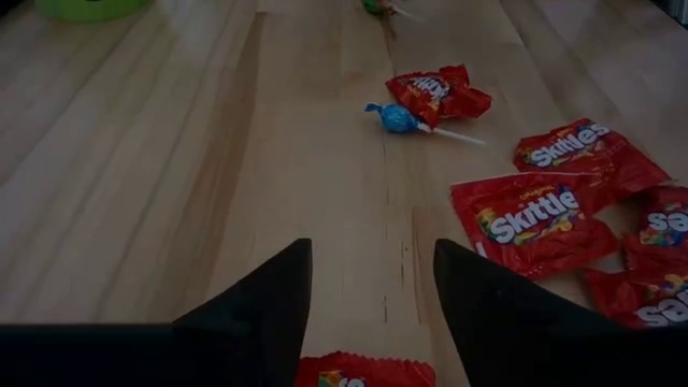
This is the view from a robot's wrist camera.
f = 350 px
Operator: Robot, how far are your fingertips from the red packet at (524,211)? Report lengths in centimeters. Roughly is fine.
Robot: About 13 cm
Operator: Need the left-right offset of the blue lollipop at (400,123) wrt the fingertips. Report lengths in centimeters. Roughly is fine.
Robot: Right: 3 cm
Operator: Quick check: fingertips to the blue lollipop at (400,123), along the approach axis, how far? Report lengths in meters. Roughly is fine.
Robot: About 0.16 m
